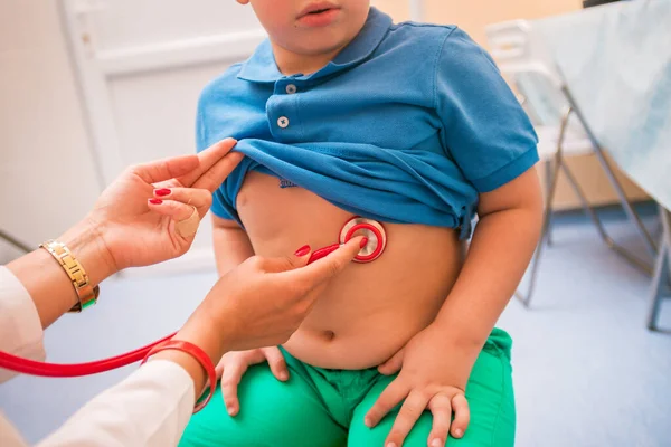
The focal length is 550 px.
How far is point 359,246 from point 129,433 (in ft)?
1.06

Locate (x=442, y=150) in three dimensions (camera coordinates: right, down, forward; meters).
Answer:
(0.13, -0.09, 0.69)

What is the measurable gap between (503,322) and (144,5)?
5.65 feet

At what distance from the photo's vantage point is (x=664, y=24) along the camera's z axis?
1006 mm

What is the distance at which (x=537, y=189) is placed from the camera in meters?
0.71

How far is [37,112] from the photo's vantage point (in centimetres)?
222

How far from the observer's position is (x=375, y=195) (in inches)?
26.2

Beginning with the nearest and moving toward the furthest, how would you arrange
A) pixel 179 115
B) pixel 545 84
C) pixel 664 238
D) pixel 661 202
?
pixel 661 202
pixel 664 238
pixel 545 84
pixel 179 115

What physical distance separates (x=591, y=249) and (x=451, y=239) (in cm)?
151

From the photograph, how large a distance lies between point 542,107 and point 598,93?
2.41 feet

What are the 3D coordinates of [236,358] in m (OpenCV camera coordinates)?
(-0.14, 0.19, 0.79)

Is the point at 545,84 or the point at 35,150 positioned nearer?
the point at 545,84

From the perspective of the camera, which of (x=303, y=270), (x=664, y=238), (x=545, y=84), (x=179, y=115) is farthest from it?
(x=179, y=115)

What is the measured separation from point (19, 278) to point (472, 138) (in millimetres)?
570

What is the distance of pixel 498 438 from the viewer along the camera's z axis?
626 mm

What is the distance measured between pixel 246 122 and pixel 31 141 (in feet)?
6.24

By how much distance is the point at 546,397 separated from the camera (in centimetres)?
123

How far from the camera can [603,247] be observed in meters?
2.04

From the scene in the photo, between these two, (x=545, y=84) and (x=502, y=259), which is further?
(x=545, y=84)

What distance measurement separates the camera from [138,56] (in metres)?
2.11

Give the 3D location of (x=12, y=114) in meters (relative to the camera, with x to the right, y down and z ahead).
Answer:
(-1.30, -0.44, 2.23)

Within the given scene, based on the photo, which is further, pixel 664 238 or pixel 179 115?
pixel 179 115

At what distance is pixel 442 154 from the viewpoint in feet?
2.28
